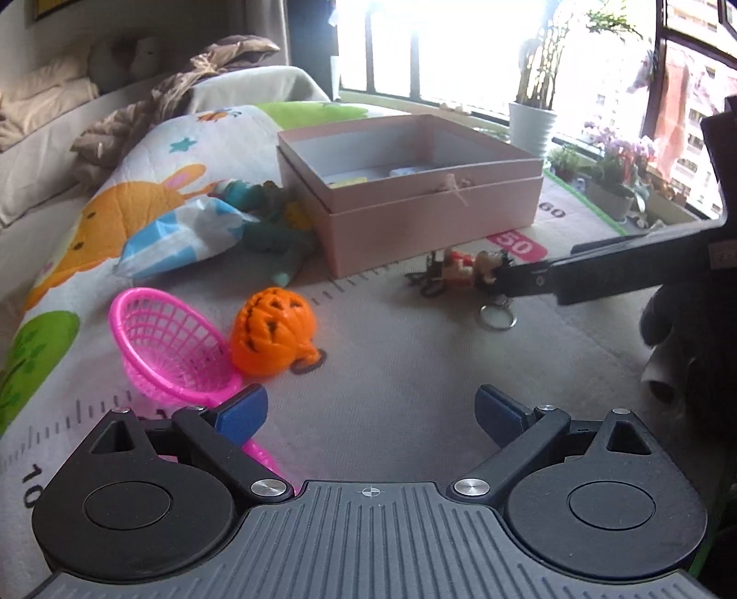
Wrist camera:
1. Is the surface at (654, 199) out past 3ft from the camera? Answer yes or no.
yes
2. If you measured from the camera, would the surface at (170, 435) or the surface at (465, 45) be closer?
the surface at (170, 435)
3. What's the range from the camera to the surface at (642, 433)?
0.2ft
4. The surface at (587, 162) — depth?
4.8ft
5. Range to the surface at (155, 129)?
1.6ft
